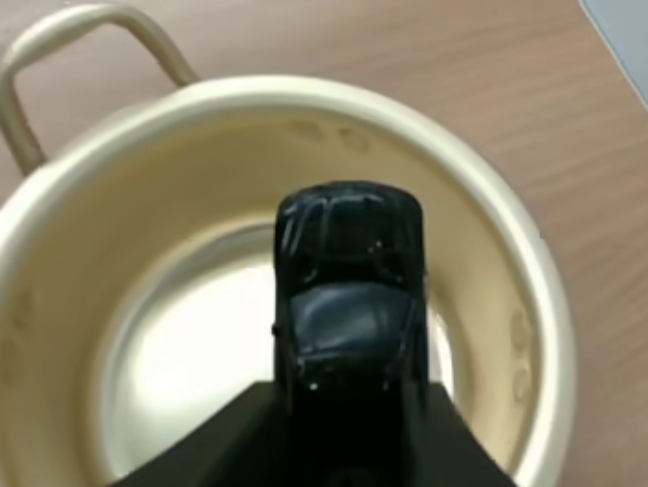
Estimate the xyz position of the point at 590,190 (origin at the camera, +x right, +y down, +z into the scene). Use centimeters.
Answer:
(11.4, -2.3, 29.3)

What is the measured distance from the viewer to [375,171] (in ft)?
0.76

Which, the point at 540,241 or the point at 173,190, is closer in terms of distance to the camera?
the point at 540,241

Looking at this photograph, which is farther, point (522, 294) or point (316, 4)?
point (316, 4)

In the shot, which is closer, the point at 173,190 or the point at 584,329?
the point at 173,190

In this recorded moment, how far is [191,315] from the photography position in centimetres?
26.6

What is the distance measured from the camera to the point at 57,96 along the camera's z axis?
0.997ft

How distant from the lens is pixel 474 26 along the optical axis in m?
0.33

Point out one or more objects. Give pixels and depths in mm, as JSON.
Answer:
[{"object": "pot", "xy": [518, 274], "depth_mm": 208}, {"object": "small black toy car", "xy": [351, 304], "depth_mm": 116}]

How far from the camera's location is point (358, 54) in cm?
31.7

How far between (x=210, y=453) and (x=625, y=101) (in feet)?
0.93

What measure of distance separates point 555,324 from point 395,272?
100 millimetres

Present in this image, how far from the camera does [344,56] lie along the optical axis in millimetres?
316

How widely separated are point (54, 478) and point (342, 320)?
13.9 centimetres

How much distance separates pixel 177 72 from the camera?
230 mm

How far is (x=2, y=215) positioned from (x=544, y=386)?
15.7 cm

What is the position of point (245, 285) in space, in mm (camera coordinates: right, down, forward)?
(-28, 15, 271)

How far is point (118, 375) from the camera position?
25.7cm
